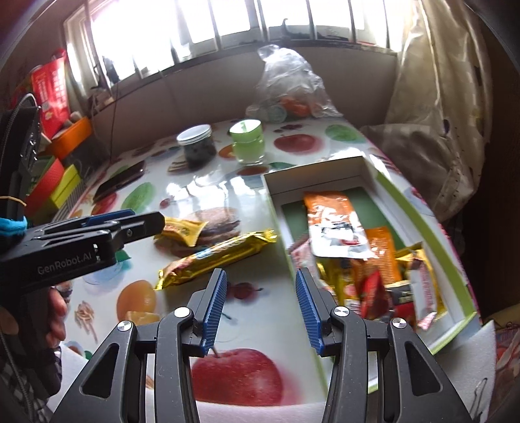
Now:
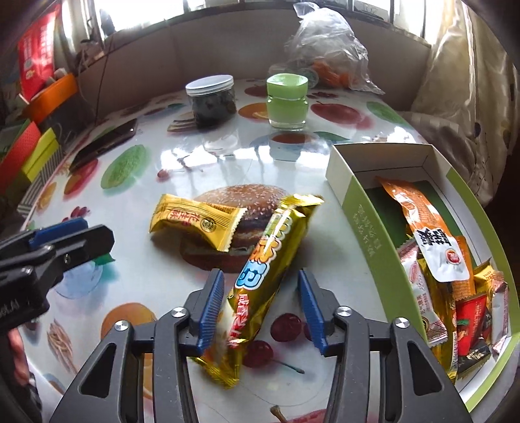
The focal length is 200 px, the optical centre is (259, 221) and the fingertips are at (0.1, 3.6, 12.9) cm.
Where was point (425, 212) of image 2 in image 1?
[336, 212]
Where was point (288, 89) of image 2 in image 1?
[244, 136]
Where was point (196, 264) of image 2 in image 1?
[179, 256]
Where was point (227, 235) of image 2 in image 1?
[195, 237]
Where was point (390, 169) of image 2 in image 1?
[324, 183]
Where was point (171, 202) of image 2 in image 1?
[165, 220]
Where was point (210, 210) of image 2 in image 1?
[186, 223]
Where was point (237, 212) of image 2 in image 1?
[202, 224]
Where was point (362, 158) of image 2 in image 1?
[292, 179]
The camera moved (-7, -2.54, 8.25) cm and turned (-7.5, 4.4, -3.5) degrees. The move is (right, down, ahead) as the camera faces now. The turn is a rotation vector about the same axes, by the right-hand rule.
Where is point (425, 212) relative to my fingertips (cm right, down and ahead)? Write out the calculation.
Same point in image 1: (336, 212)
Lens distortion: too large to triangulate
Estimated depth ≈ 12.1 cm
Right of the camera ≈ 13.5 cm
Down from the camera ≈ -0.7 cm
Offset = (right, down, depth) − fingertips = (13.5, -0.7, 12.1) − (0.1, 3.6, 12.9) = (13.4, -4.3, -0.8) cm
Would closing now pinch that exact spot? no
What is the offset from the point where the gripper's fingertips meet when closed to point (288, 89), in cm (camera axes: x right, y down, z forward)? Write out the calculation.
Same point in image 1: (244, 136)
Lens distortion: too large to triangulate
Estimated depth ≈ 19.3 cm
Right of the camera ≈ 3.4 cm
Down from the camera ≈ -15.1 cm
Offset = (right, down, depth) − fingertips = (3.4, -15.1, 19.3) − (0.1, 3.6, 12.9) = (3.3, -18.7, 6.4) cm
Would closing now pinch that exact spot? no
